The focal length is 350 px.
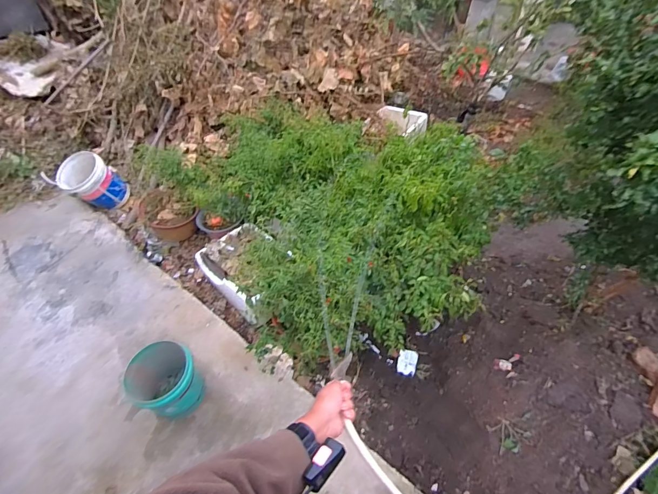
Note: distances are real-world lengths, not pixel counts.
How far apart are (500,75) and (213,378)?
2400mm

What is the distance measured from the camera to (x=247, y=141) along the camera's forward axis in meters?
2.123

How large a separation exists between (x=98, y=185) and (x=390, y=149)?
1.950 meters

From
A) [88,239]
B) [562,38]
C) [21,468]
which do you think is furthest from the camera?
[88,239]

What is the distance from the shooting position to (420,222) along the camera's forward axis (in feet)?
5.798

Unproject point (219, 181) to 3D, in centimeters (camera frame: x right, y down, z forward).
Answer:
(-66.4, -39.3, 213.7)

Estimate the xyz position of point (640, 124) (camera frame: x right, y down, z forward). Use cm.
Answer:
(82.2, -32.4, 93.2)

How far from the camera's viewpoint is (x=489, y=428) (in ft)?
4.931

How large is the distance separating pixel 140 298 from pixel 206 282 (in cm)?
37.3

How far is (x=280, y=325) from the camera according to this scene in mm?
1613

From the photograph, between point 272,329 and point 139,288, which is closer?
point 272,329

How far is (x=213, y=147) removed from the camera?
2.538 metres

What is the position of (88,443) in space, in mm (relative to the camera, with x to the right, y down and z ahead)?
(-1007, 821, 1480)

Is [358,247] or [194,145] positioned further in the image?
[194,145]

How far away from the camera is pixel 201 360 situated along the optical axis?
68.36 inches

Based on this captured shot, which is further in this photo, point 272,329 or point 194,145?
point 194,145

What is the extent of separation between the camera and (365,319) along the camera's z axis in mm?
1570

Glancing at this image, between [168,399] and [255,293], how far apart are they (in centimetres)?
53.2

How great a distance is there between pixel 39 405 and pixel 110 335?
0.386 metres

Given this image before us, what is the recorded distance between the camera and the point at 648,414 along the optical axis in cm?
157.3

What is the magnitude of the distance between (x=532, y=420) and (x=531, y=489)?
0.256m

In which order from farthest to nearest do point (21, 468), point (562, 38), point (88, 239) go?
point (88, 239), point (562, 38), point (21, 468)

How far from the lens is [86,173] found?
234.6 centimetres
